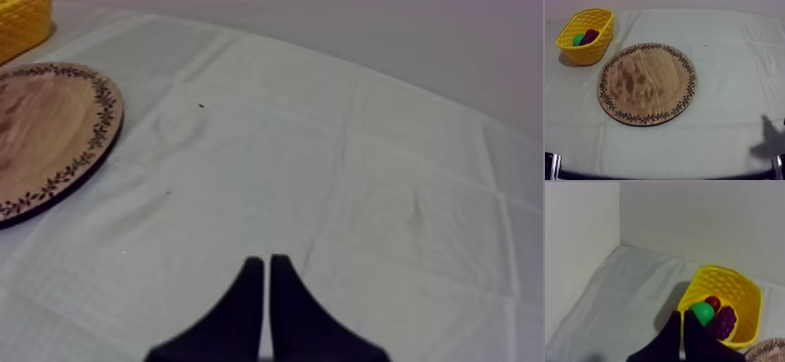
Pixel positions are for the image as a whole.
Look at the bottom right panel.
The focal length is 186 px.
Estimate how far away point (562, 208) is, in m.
0.35
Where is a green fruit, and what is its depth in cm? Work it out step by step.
Pixel: (702, 312)
Edge pixels: (696, 302), (710, 320)
Size in the image = √((710 − 696)² + (320 − 302)²) = 23 px
True size ≈ 5.8 cm
Depth = focal length × true size / size in the image = 186 × 5.8 / 23 = 46.9 cm
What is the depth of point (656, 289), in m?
0.57
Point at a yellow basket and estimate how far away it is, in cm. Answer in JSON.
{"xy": [742, 289], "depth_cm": 52.0}
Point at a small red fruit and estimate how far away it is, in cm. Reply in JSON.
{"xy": [712, 301], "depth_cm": 50.5}
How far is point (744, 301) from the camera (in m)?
0.52
